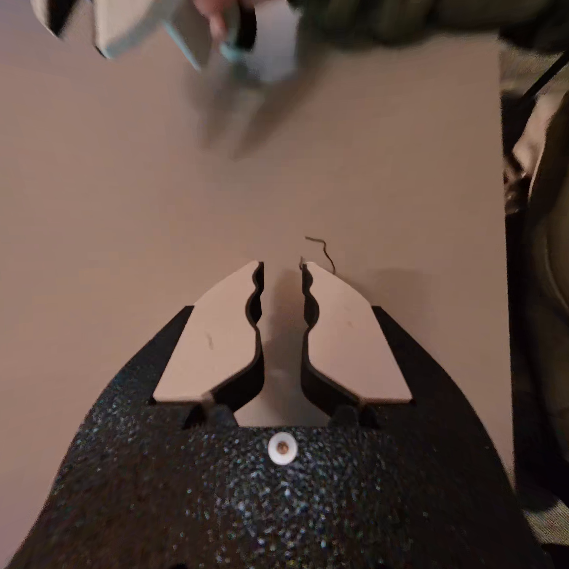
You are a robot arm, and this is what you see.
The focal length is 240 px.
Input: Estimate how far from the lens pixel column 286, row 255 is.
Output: approx. 185 mm
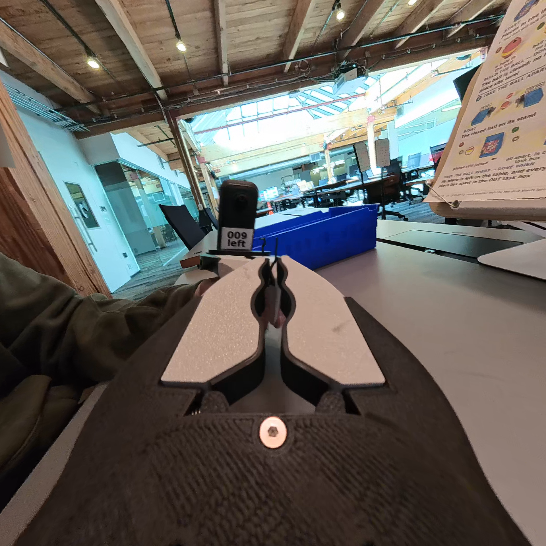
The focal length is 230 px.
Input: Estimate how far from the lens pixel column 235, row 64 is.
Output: approx. 4355 mm
